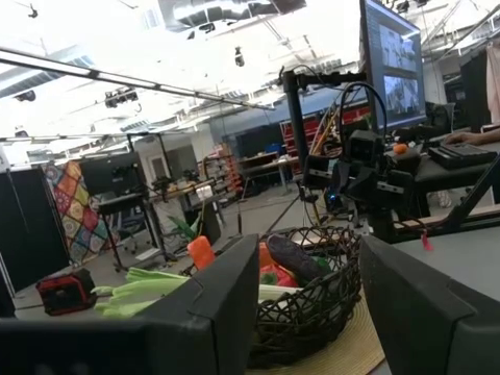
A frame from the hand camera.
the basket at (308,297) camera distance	0.384 meters
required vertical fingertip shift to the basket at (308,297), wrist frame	0.190 meters down
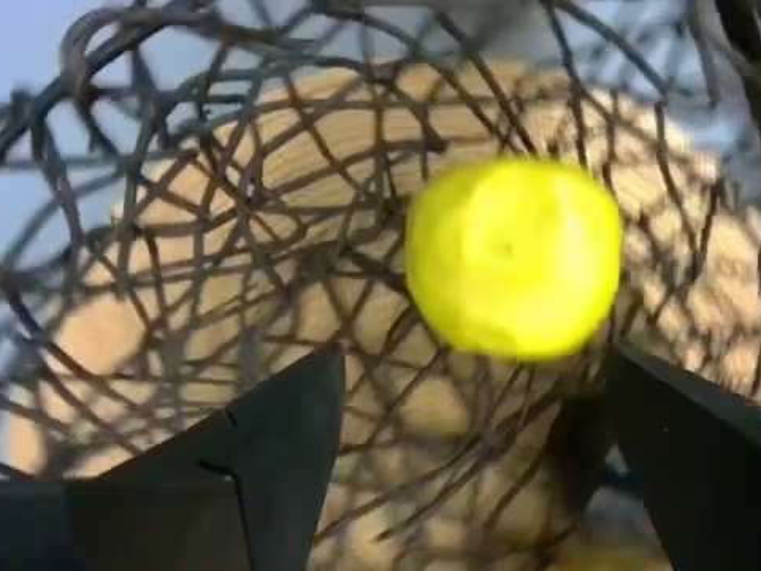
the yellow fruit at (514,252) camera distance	0.152 meters
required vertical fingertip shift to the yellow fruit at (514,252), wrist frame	0.010 meters up
